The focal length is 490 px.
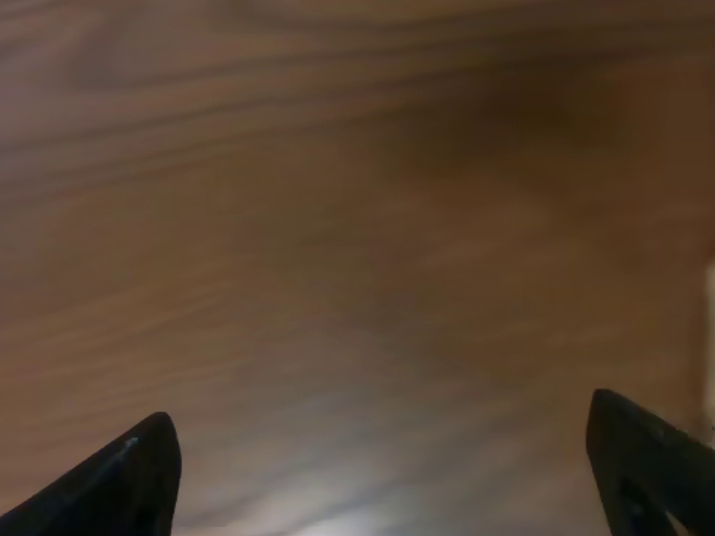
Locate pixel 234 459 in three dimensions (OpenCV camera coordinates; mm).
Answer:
(-59, 93, 239)

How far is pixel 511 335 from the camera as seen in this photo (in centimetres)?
22.1

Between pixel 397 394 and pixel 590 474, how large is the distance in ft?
0.296

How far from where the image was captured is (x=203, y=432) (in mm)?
242

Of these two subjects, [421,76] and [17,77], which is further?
[17,77]

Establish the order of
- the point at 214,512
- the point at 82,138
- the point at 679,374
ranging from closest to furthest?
1. the point at 679,374
2. the point at 214,512
3. the point at 82,138

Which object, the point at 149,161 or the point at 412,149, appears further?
the point at 149,161

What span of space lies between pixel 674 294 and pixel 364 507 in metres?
0.169

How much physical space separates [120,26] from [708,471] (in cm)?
30.7

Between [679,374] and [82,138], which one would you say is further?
[82,138]

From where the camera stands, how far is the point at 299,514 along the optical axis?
0.761 ft

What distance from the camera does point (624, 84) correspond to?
0.219m

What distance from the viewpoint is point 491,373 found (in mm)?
221

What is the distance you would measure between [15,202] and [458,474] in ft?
0.878

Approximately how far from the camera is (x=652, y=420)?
0.079 meters

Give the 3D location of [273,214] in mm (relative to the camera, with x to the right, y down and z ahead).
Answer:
(-41, -26, 243)

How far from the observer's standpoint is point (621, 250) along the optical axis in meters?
0.215

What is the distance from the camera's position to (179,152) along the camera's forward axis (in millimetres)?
253

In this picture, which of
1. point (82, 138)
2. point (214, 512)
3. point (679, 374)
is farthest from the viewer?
point (82, 138)

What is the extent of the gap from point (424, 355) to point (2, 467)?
0.749ft

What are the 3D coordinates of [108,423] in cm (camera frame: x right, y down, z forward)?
(-12.6, 7.9, 25.1)

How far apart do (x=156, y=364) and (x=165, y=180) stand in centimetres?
9.3

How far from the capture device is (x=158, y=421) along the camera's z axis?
0.090 m
